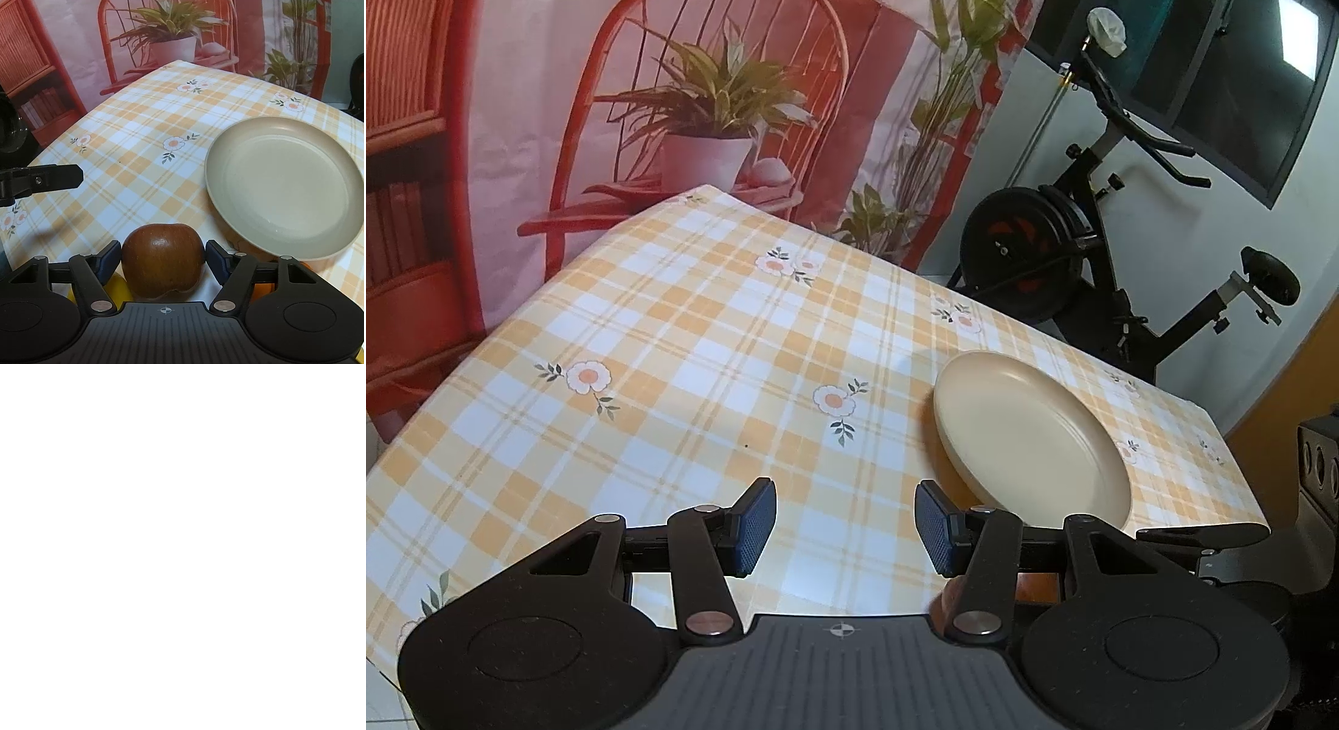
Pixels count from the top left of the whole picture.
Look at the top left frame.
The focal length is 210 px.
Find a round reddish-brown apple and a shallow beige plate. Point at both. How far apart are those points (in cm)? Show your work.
Round reddish-brown apple: pixel (162, 258), depth ≈ 12.3 cm
Shallow beige plate: pixel (285, 190), depth ≈ 20.2 cm
Difference in the image plane ≈ 14.1 cm
Depth difference = 20.2 - 12.3 = 7.9 cm
Total distance = √(difference in the image plane² + depth difference²) = √(14.1² + 7.9²) = 16.2 cm
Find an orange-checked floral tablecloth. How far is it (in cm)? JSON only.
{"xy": [145, 145], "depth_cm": 29.8}
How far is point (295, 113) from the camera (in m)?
0.28
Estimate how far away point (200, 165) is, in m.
0.25
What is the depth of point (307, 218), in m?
0.18
